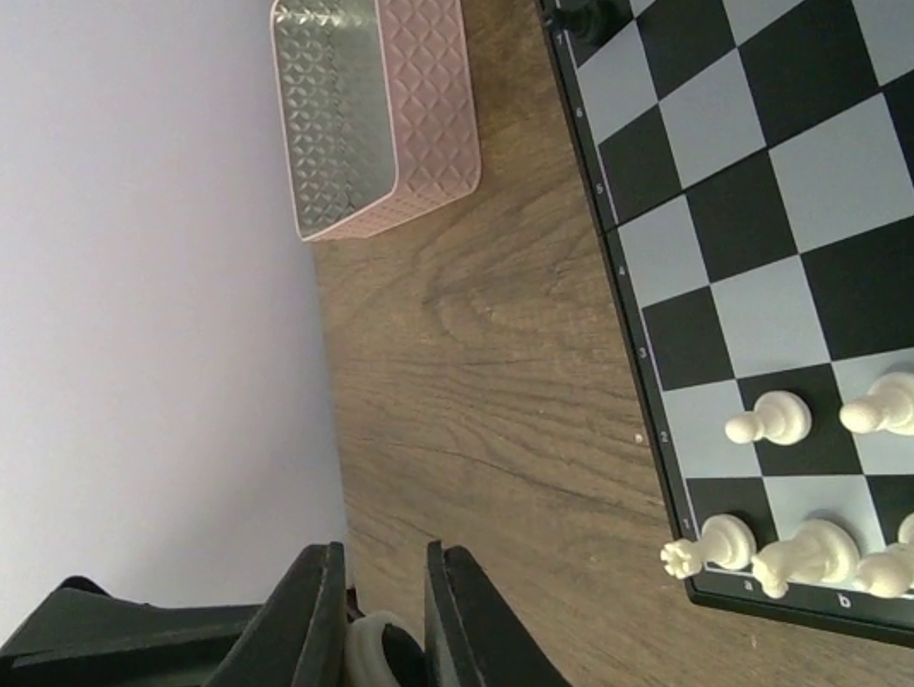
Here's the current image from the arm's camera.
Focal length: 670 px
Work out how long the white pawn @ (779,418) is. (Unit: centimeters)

I make the white pawn @ (779,418) about 2.3 cm.

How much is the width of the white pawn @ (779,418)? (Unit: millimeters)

Maybe 14 mm.

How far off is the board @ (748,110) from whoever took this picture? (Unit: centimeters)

Maybe 19.7 cm.

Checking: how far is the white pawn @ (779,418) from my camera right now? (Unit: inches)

Close to 7.6 in.

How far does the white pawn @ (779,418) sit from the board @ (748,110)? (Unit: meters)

Somewhere around 0.092 m.

